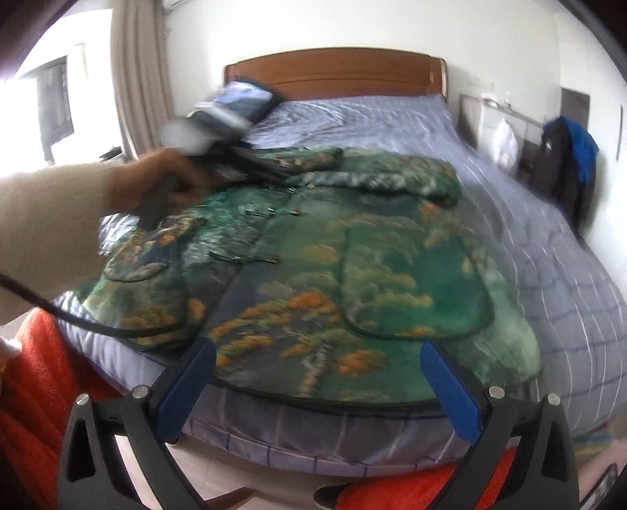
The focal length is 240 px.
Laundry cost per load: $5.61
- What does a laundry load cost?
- $5.61
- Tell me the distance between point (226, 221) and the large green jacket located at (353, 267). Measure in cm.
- About 19.3 cm
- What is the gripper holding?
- Nothing
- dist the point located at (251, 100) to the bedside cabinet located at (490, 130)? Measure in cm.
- About 173.9 cm
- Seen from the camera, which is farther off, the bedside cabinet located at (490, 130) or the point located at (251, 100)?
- The bedside cabinet
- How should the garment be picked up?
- Pinch the fabric edge and lift gently
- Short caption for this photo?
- Patterned garment laid out on a bed
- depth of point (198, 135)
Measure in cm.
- About 18.3 cm
